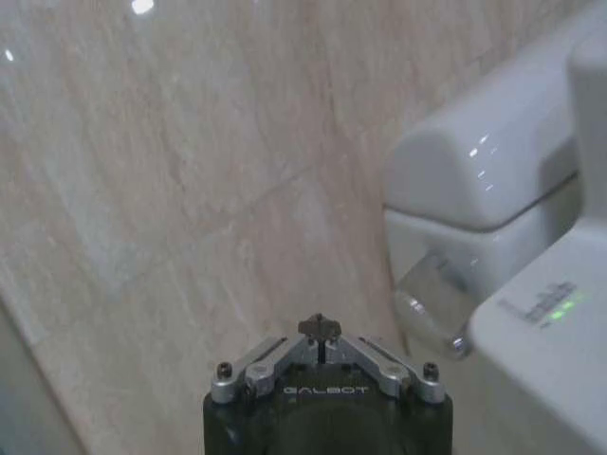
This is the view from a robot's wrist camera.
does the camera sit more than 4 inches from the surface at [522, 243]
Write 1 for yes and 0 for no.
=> 1
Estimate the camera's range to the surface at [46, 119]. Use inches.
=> about 11.3 inches
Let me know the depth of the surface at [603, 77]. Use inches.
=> about 5.8 inches
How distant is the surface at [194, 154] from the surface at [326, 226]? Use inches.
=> about 6.2 inches
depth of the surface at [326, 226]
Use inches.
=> about 14.2 inches
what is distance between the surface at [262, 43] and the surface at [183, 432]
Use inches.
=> about 13.2 inches
